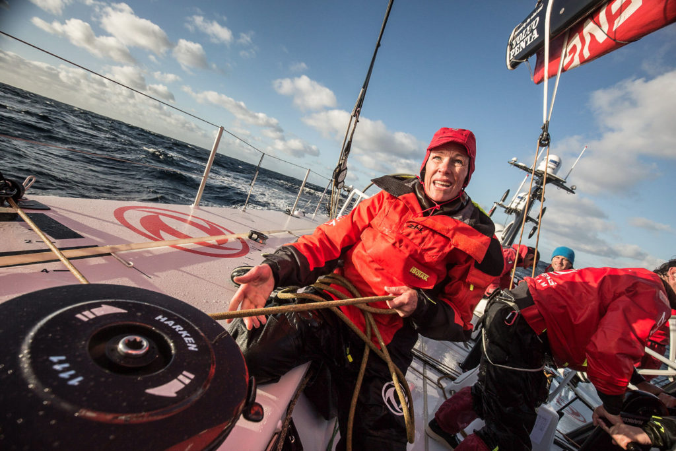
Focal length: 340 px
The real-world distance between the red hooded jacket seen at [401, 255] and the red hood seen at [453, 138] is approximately 49 cm.
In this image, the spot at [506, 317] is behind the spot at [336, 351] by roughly 40 cm.
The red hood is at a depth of 124 cm.
